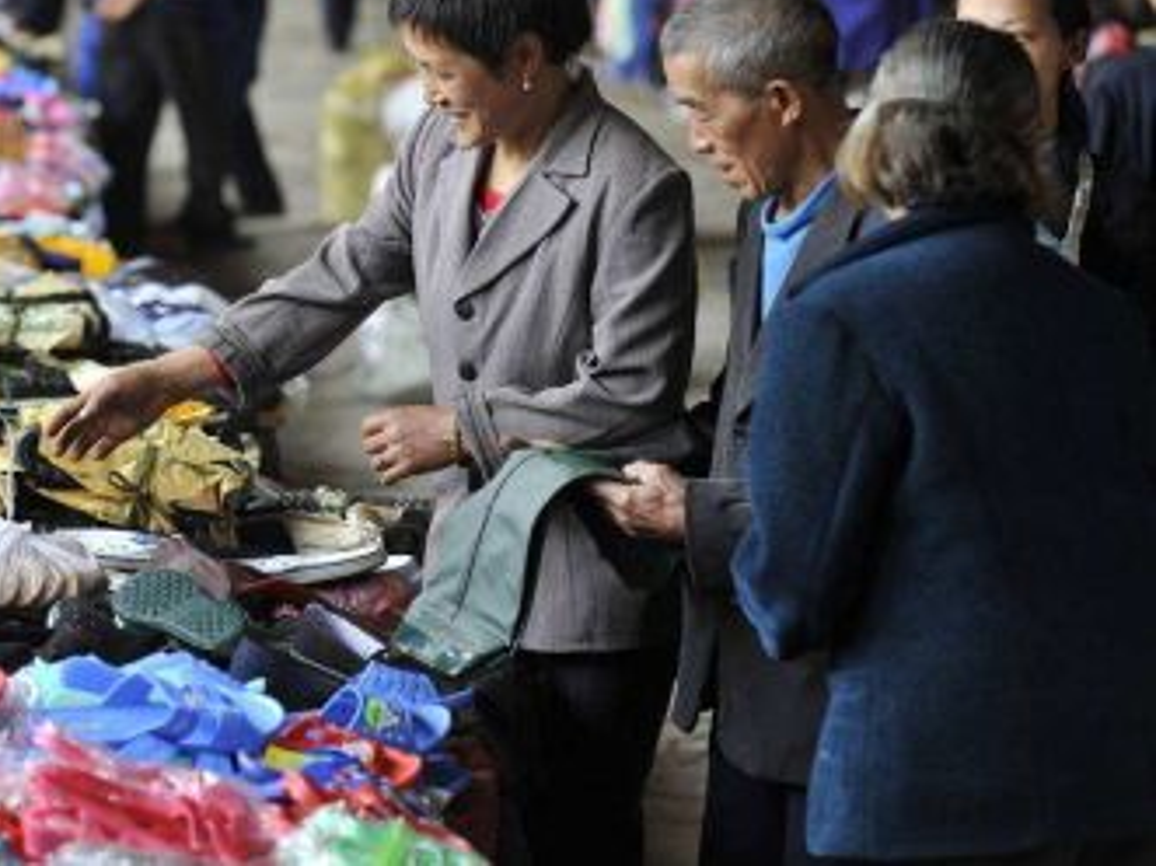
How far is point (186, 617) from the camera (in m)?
7.695
